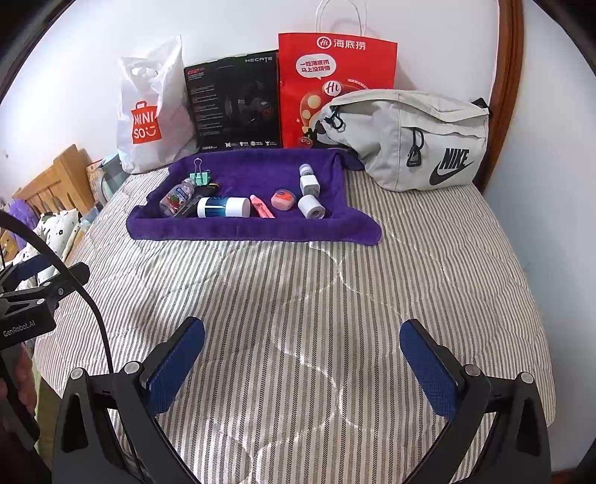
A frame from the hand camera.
Taking depth into account, pixel <273, 168> and pixel <309, 65> are 22 cm apart.
From where the picture was taken, pixel <177, 422> is about 16 cm away.
Out of pixel <392, 350> and pixel <440, 356>, the one further from the camera is pixel <392, 350>.
